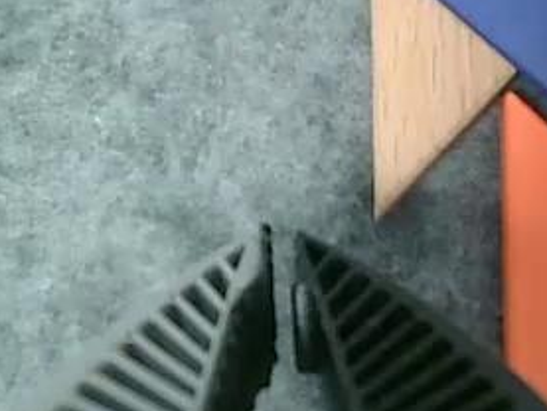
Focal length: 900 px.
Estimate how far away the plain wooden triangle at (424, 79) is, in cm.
13.9
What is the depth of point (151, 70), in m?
0.145
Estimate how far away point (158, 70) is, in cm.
14.5
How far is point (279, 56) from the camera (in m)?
0.146
